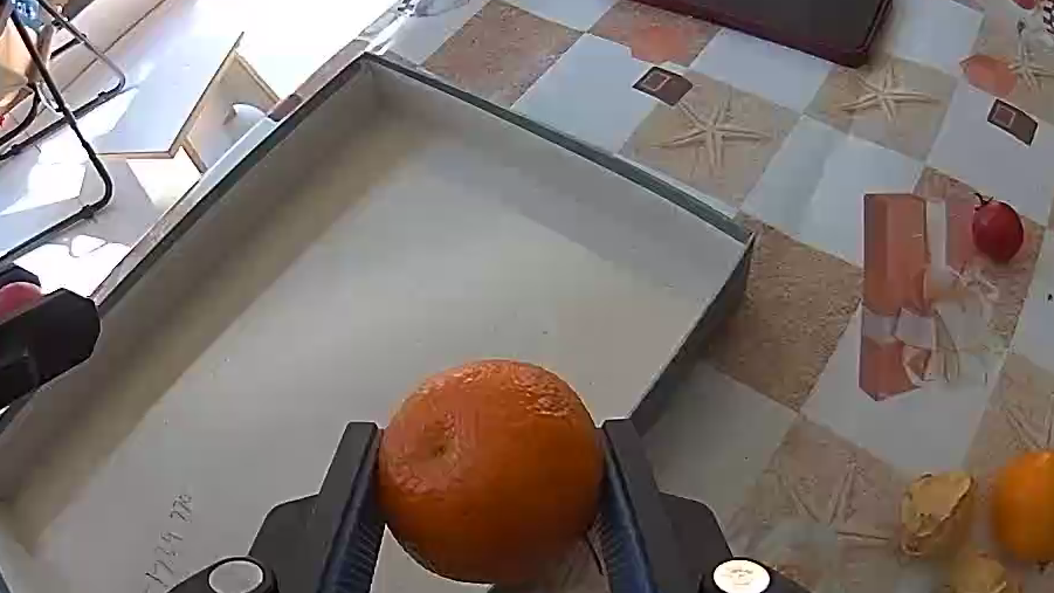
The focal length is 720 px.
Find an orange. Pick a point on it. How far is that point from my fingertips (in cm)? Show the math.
Where the fingertips would meet: pixel (496, 455), depth ≈ 12.9 cm
Orange: pixel (488, 468), depth ≈ 9.5 cm
Forward = object depth - fingertip depth = 9.5 - 12.9 = -3.4 cm
Right of the fingertips ≈ -0.1 cm
Down from the fingertips ≈ -0.8 cm
Total distance = sqrt(forward^2 + right^2 + down^2) = sqrt((-3.4)^2 + (-0.1)^2 + (-0.8)^2) = 3.5 cm
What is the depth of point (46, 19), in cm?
115.5
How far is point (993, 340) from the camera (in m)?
0.22
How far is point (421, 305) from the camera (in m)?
0.29
